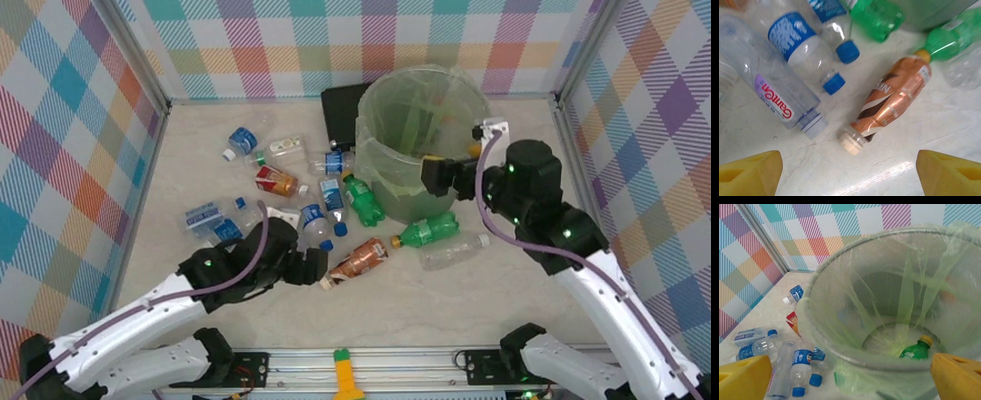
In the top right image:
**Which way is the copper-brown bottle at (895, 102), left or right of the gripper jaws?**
Right.

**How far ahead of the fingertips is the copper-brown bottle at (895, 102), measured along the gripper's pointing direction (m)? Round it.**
Approx. 0.12 metres.

